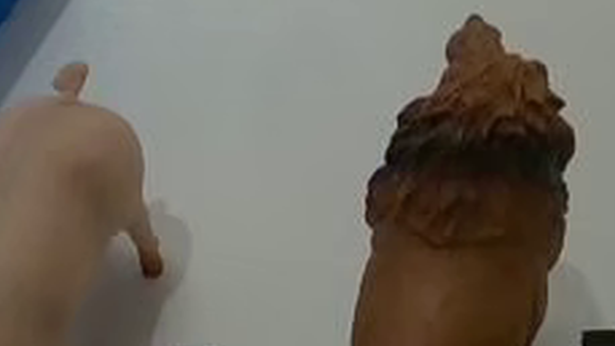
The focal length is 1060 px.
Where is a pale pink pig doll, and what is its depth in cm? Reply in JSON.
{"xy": [1, 296], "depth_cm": 18.1}
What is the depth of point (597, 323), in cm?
22.0
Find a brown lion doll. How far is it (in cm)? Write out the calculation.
Position in the image: (447, 269)
Edges: (359, 296), (538, 332)
Apparent size = √((538 - 359)² + (332 - 296)²) = 183 px
True size ≈ 3.0 cm
Distance = focal length · true size / apparent size = 1060 · 3.0 / 183 = 17.4 cm
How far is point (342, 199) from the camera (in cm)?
24.6
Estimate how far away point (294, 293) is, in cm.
23.0
